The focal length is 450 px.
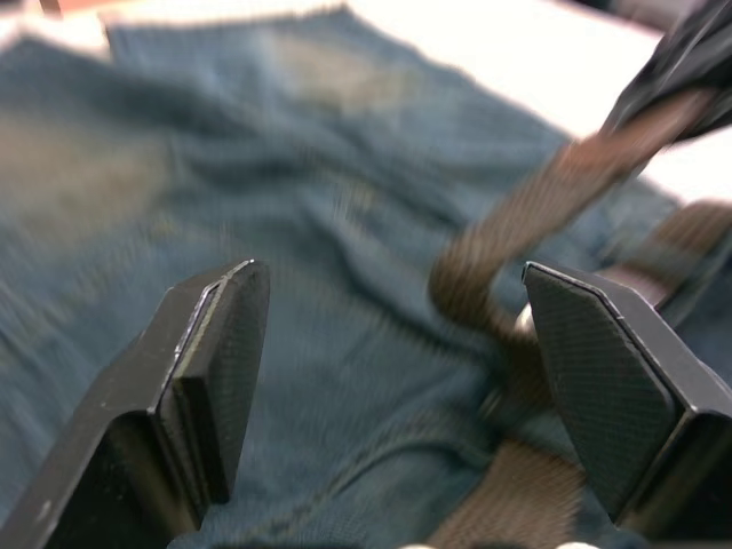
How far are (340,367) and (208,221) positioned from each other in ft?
0.380

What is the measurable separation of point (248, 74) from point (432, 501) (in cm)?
35.7

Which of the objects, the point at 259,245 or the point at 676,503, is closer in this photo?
the point at 676,503

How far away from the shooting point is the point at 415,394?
198mm

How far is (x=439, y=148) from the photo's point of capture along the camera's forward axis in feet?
1.145

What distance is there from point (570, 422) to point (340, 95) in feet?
1.167

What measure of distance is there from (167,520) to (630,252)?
0.905 feet

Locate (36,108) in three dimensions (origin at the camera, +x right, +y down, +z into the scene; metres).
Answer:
(-0.223, -0.111, 0.305)

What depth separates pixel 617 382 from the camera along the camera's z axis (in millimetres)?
70

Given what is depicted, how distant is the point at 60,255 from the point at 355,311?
5.87 inches

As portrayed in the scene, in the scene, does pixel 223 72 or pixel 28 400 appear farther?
pixel 223 72

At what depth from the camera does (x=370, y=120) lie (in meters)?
0.361

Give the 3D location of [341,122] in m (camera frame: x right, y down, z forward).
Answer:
(-0.018, -0.115, 0.351)

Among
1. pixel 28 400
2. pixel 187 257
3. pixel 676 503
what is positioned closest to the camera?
pixel 676 503

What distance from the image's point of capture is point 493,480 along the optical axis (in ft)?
0.547

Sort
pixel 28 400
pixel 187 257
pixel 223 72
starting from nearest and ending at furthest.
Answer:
pixel 28 400, pixel 187 257, pixel 223 72

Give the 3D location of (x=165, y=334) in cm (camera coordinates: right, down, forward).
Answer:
(-3.0, 0.9, 6.7)

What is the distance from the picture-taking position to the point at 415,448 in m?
0.180

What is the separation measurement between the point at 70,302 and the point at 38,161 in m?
0.120

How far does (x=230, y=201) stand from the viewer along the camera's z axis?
10.38 inches

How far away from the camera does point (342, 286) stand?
23.4 cm

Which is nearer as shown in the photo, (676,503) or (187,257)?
(676,503)

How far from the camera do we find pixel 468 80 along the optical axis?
458mm
